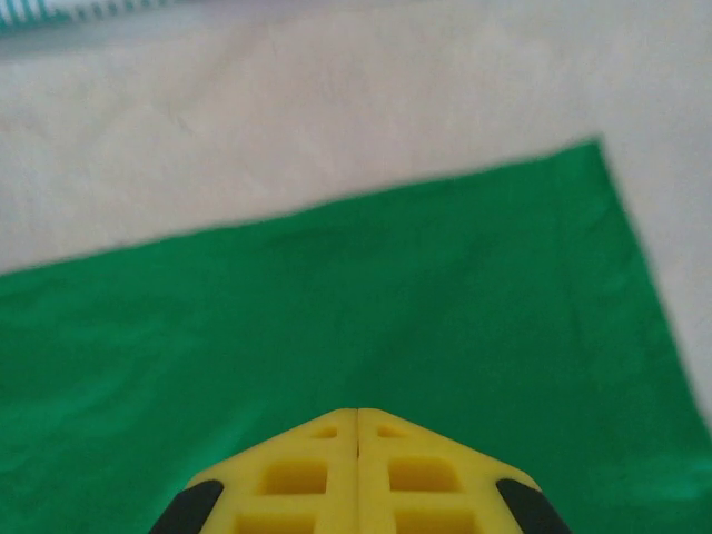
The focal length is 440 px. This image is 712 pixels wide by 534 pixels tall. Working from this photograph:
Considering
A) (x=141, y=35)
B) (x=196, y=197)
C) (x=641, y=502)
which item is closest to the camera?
(x=641, y=502)

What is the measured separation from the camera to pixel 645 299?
160mm

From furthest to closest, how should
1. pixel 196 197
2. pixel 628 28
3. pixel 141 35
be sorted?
pixel 141 35 > pixel 196 197 > pixel 628 28

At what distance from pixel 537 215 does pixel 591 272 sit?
0.097 ft

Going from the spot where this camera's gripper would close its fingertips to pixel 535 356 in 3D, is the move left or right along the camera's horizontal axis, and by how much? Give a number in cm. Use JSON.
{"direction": "right", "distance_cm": 6.9}

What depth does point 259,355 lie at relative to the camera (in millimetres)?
197

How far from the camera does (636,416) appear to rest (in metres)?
0.155

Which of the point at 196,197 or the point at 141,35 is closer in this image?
the point at 196,197

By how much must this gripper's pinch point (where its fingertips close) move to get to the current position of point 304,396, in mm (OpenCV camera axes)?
(-22, 20, 95)

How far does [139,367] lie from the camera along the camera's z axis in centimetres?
21.3

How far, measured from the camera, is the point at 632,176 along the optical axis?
16.8 cm

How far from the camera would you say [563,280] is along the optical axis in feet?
0.550

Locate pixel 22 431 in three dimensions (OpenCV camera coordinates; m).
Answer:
(-0.170, 0.084, 0.224)

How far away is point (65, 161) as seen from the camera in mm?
249

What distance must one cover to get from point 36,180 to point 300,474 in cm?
26.8

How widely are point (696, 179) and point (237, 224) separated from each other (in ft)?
0.628

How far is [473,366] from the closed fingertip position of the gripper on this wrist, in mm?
92

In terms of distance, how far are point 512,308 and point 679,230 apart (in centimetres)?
6.7

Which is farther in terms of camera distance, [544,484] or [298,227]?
[298,227]

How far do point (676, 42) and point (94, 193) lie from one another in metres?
0.283

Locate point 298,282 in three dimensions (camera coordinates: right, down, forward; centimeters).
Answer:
(-2.3, 0.6, 19.7)

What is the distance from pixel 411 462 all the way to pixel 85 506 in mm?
211

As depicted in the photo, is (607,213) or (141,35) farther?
(141,35)

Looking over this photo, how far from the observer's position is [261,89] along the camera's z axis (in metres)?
0.220

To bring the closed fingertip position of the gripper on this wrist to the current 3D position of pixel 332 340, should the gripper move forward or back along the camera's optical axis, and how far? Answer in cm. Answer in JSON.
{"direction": "forward", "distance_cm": 9.6}

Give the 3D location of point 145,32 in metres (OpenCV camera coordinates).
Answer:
(-0.120, -0.137, 0.252)

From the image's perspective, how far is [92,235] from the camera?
0.235 meters
